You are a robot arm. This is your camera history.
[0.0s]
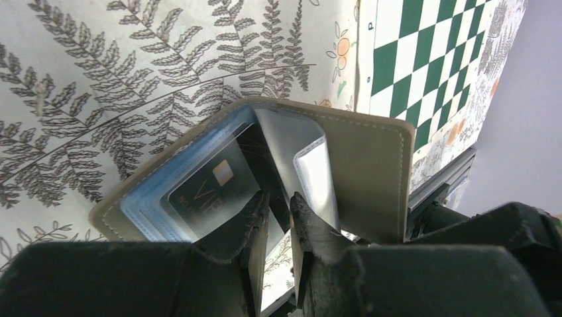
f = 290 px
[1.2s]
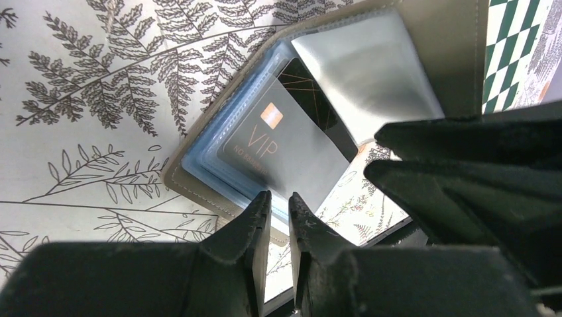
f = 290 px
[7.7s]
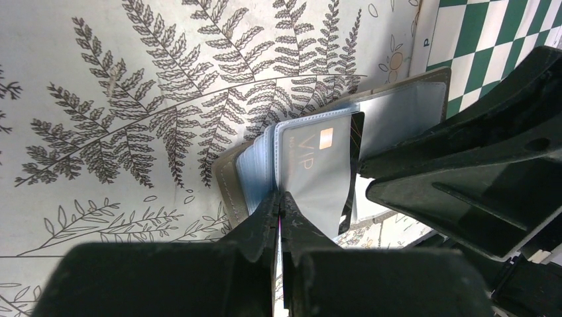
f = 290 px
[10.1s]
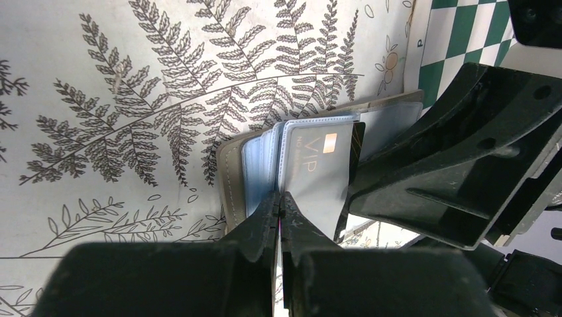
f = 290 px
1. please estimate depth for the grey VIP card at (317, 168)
15.7 cm
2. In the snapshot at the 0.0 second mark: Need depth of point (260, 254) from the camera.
11.1 cm
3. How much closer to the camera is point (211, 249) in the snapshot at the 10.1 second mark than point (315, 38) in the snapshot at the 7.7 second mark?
10.1 cm
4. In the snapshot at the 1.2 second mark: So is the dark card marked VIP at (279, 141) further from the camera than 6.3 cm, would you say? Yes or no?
yes
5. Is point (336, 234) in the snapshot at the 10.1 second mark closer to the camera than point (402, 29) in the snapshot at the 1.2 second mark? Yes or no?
no
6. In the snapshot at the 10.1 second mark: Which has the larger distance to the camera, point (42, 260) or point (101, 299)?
point (42, 260)
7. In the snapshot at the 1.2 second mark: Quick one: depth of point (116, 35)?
9.3 cm
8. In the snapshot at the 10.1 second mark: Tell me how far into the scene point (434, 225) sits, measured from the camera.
17.4 cm
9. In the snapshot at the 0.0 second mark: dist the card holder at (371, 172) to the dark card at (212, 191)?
7.7 cm
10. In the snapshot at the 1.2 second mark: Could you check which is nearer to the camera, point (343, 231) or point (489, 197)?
point (489, 197)
